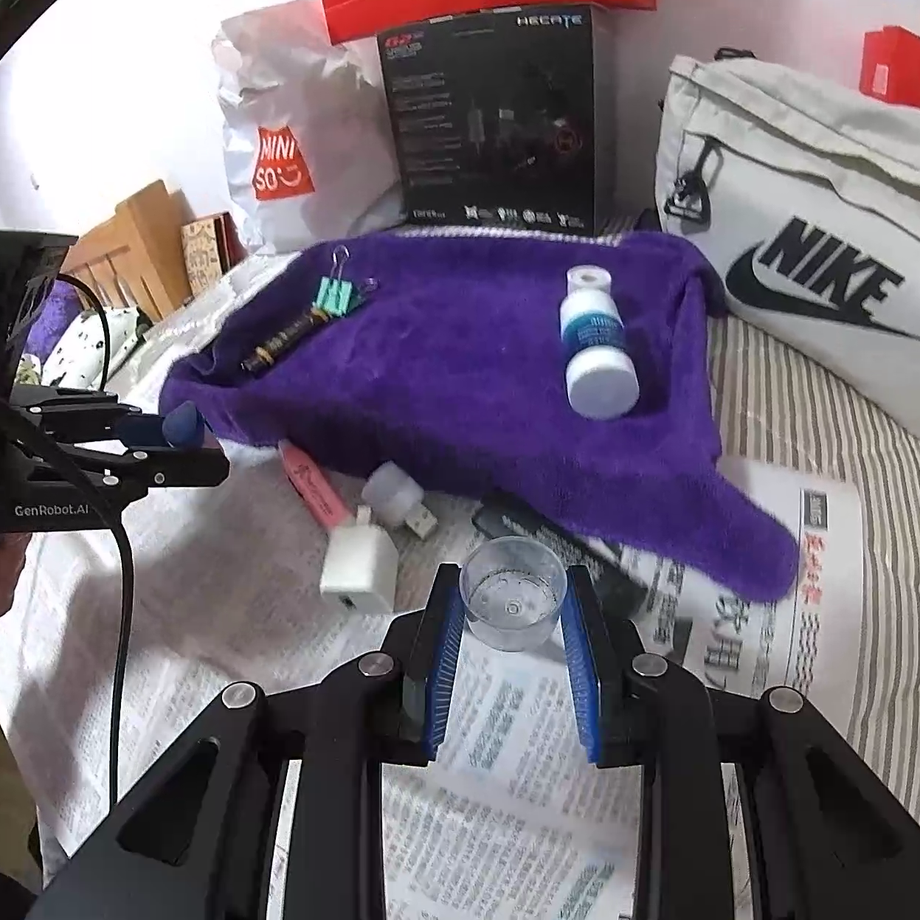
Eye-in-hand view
The span of the white lid near (600, 375) from edge to edge is 0.035 m.
The grey Nike bag is at a depth of 0.184 m.
The estimated distance from the white lid near (600, 375) to the white cap near (583, 279) is 0.104 m.
Comparing the white lid near (600, 375) with the purple towel near (444, 378), the nearer to the camera is the white lid.
The 3D distance between the purple towel near (444, 378) and the grey Nike bag near (858, 229) comes to 0.273 m.
Along the camera's viewing axis, the white cap near (583, 279) is 0.279 m out.
